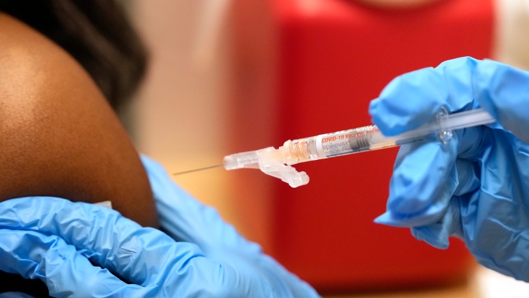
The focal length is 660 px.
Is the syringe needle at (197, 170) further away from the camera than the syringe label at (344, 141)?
Yep.
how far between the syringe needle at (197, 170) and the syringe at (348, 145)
8.3cm.
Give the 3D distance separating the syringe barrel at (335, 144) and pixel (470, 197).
5.9cm.
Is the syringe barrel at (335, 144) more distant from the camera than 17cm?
Yep.
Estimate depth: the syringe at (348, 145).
27.5cm.
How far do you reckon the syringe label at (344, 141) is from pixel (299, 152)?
2.1cm.
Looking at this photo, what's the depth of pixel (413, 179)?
24.0cm.
